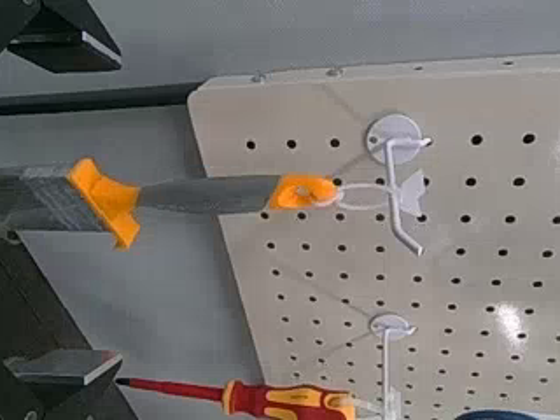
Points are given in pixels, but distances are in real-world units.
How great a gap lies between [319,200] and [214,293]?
24.7 centimetres

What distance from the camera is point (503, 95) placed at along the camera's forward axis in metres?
0.204

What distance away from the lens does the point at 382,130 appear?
0.229 metres

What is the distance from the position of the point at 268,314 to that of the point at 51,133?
9.61 inches

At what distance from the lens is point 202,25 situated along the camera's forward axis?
251 millimetres

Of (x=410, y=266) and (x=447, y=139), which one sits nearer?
(x=447, y=139)

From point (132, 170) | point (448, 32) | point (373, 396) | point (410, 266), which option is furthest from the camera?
point (373, 396)

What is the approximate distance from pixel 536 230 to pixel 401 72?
0.460 feet

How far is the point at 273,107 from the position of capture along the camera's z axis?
0.242 metres

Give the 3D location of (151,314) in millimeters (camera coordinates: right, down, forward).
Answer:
(-147, 120, 446)

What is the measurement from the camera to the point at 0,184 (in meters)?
0.237

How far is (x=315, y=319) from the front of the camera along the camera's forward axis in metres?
0.343

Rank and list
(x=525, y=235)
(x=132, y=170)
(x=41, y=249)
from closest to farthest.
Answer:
(x=525, y=235) < (x=132, y=170) < (x=41, y=249)

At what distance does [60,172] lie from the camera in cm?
22.5

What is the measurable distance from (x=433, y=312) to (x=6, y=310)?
443 mm

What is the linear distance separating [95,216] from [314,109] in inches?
5.85

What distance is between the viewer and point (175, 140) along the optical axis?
30.7cm

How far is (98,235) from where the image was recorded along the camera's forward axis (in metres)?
0.392

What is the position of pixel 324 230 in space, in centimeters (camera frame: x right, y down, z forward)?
(3.4, 1.5, 28.5)

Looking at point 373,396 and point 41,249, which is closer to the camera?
point 373,396

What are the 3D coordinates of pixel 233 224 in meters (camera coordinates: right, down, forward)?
(-0.036, 0.012, 0.304)

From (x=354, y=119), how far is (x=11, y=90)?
0.274m

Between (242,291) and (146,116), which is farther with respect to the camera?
(242,291)
